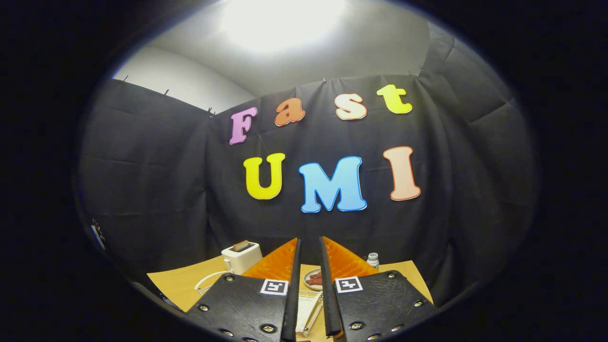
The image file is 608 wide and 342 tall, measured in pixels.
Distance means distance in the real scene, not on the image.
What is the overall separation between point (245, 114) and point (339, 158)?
90.4cm

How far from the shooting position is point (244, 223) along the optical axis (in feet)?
3.113

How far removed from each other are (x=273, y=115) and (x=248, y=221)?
2.868 feet

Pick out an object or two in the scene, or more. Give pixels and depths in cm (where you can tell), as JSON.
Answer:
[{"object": "white toaster", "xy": [241, 256], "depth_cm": 60.1}, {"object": "white cord", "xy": [206, 277]}, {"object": "small plate", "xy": [310, 273], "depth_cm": 61.9}, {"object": "small white-capped bottle", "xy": [373, 260], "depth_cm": 45.3}, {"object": "wooden table", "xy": [183, 282]}, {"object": "long metal utensil", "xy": [313, 317]}]

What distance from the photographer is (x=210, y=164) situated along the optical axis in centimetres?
113.0

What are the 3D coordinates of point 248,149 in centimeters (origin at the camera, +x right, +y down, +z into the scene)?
(-42.7, -23.0, 105.1)

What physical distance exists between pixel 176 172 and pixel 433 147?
1721 mm

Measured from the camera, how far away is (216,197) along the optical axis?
1.060 m

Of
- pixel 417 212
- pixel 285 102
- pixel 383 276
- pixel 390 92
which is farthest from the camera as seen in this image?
pixel 285 102

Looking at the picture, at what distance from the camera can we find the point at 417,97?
718mm

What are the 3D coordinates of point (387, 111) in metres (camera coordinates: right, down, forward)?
(0.484, -0.457, 0.783)

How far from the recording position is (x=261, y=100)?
1.120 metres

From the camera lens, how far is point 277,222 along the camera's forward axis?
88.2cm

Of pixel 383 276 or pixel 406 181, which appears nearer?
pixel 383 276

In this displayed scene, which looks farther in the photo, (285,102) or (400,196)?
(285,102)

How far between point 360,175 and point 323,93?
2.352 ft

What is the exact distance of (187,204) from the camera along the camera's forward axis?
92.0cm

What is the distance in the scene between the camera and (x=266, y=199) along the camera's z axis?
0.932 metres
